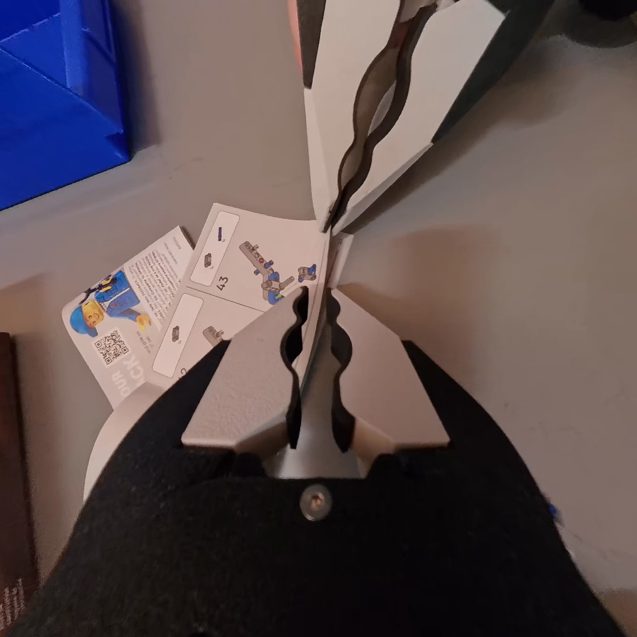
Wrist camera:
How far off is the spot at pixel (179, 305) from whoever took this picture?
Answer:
The spot at pixel (179, 305) sits about 183 millimeters away.
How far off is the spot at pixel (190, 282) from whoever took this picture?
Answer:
The spot at pixel (190, 282) sits about 185 millimeters away.
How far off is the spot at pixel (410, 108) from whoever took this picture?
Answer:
The spot at pixel (410, 108) sits about 110 millimeters away.
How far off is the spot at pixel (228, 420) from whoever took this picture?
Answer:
The spot at pixel (228, 420) sits about 69 millimeters away.
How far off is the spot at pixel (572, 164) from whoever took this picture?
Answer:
The spot at pixel (572, 164) sits about 160 millimeters away.
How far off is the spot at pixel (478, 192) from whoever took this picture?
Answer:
The spot at pixel (478, 192) sits about 167 millimeters away.
